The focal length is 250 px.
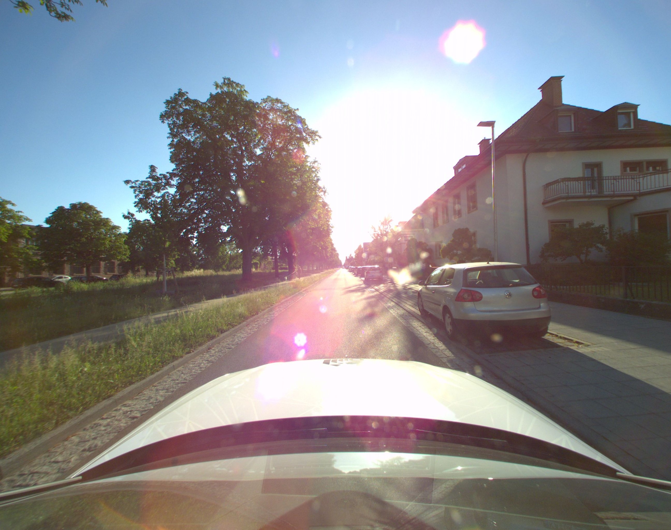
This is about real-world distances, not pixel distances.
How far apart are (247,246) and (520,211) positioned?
2019 centimetres

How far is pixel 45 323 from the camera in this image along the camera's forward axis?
5980mm

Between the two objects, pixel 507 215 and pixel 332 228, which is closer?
pixel 507 215

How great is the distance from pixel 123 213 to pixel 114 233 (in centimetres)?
3259

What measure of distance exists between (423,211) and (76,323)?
28.8 m

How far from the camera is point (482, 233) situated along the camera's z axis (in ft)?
56.0

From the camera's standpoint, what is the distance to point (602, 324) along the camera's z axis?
509cm

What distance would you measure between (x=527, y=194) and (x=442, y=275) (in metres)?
12.6

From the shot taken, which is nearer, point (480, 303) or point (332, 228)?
point (480, 303)

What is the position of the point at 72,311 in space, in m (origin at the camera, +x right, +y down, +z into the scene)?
(-7.90, 1.40, 7.42)

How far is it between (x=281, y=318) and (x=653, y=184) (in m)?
21.4

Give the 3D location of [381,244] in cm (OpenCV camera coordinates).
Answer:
(649, -287, 3892)

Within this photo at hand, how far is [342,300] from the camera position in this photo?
36.1ft

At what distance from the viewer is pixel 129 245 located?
130 feet

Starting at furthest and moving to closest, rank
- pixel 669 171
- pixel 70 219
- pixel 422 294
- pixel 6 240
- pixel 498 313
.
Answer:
pixel 70 219 → pixel 6 240 → pixel 669 171 → pixel 422 294 → pixel 498 313

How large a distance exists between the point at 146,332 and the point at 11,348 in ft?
8.12

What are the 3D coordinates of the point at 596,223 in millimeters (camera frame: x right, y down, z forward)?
(14491, -2237, 14215)

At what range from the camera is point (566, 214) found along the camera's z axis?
14247 millimetres

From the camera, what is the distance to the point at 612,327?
484 cm

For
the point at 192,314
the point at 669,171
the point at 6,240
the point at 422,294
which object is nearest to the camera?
the point at 192,314

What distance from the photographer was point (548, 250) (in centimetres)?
1302

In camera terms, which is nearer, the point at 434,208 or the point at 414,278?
the point at 414,278

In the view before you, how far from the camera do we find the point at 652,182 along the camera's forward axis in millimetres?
14201
